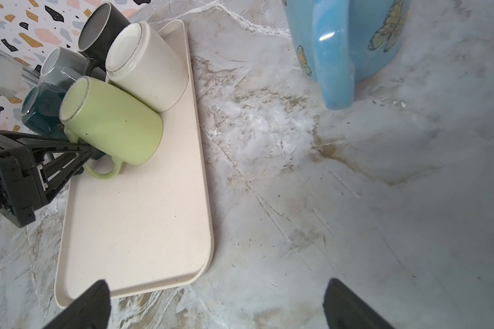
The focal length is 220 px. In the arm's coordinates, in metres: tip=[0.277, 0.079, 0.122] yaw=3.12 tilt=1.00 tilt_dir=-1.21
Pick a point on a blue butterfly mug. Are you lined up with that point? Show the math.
Blue butterfly mug: pixel (345, 8)
Spot straight below the gripper: (285, 284)
Error right in the picture ≈ 0.075 m
Error up in the picture ≈ 0.129 m
Picture right, in the arm's axes = (cos(yaw), sin(yaw)) = (cos(3.12), sin(3.12)) = (-1.000, 0.022)
Picture up, in the arm's axes = (-sin(yaw), cos(yaw)) = (-0.022, -1.000)
Move = error right × picture right + error up × picture up = 0.075 × (-1.000, 0.022) + 0.129 × (-0.022, -1.000) = (-0.078, -0.127) m
Target = tip + move = (0.277, 0.079) + (-0.078, -0.127) = (0.199, -0.048) m
Length of the move = √((-0.078)² + (-0.127)²) = 0.149 m
Lined up (within 0.02 m)? 0.149 ≥ 0.02, so no
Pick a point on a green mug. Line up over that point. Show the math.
Green mug: pixel (103, 116)
Spot straight below the gripper: (285, 284)
Error right in the picture ≈ -0.170 m
Error up in the picture ≈ 0.162 m
Picture right, in the arm's axes = (cos(yaw), sin(yaw)) = (cos(3.12), sin(3.12)) = (-1.000, 0.022)
Picture up, in the arm's axes = (-sin(yaw), cos(yaw)) = (-0.022, -1.000)
Move = error right × picture right + error up × picture up = -0.170 × (-1.000, 0.022) + 0.162 × (-0.022, -1.000) = (0.166, -0.166) m
Target = tip + move = (0.277, 0.079) + (0.166, -0.166) = (0.443, -0.087) m
Length of the move = √(0.166² + (-0.166)²) = 0.235 m
Lined up before moving (within 0.02 m)? 0.235 ≥ 0.02, so no
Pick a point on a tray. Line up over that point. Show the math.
Tray: pixel (138, 234)
Spot straight below the gripper: (285, 284)
Error right in the picture ≈ -0.178 m
Error up in the picture ≈ 0.048 m
Picture right, in the arm's axes = (cos(yaw), sin(yaw)) = (cos(3.12), sin(3.12)) = (-1.000, 0.022)
Picture up, in the arm's axes = (-sin(yaw), cos(yaw)) = (-0.022, -1.000)
Move = error right × picture right + error up × picture up = -0.178 × (-1.000, 0.022) + 0.048 × (-0.022, -1.000) = (0.177, -0.052) m
Target = tip + move = (0.277, 0.079) + (0.177, -0.052) = (0.454, 0.027) m
Length of the move = √(0.177² + (-0.052)²) = 0.184 m
Lined up before moving (within 0.02 m)? 0.184 ≥ 0.02, so no
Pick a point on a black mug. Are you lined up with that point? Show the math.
Black mug: pixel (106, 23)
Spot straight below the gripper: (285, 284)
Error right in the picture ≈ -0.175 m
Error up in the picture ≈ 0.290 m
Picture right, in the arm's axes = (cos(yaw), sin(yaw)) = (cos(3.12), sin(3.12)) = (-1.000, 0.022)
Picture up, in the arm's axes = (-sin(yaw), cos(yaw)) = (-0.022, -1.000)
Move = error right × picture right + error up × picture up = -0.175 × (-1.000, 0.022) + 0.290 × (-0.022, -1.000) = (0.169, -0.294) m
Target = tip + move = (0.277, 0.079) + (0.169, -0.294) = (0.446, -0.215) m
Length of the move = √(0.169² + (-0.294)²) = 0.339 m
Lined up (within 0.02 m)? 0.339 ≥ 0.02, so no
